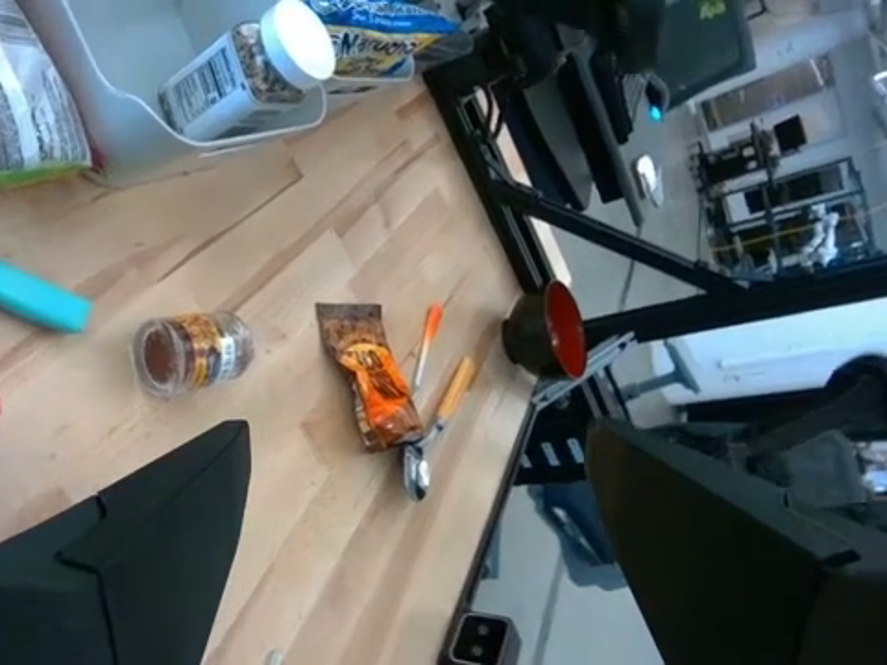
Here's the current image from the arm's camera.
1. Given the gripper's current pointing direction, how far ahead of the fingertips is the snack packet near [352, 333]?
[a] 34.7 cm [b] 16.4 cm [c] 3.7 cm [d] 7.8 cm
a
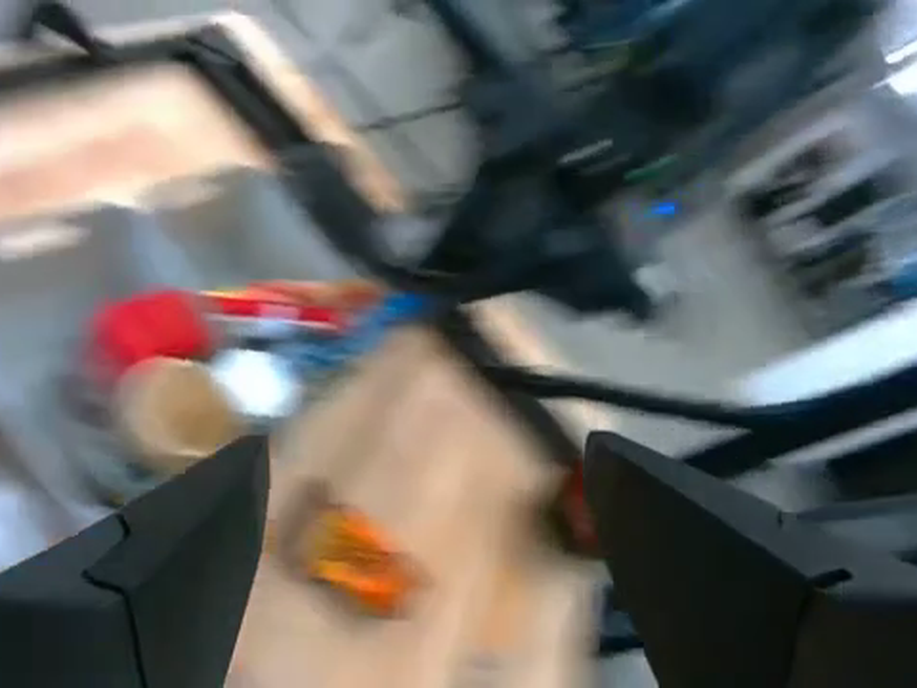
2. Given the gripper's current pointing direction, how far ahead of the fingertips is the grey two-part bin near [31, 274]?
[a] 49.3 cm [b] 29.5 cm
b
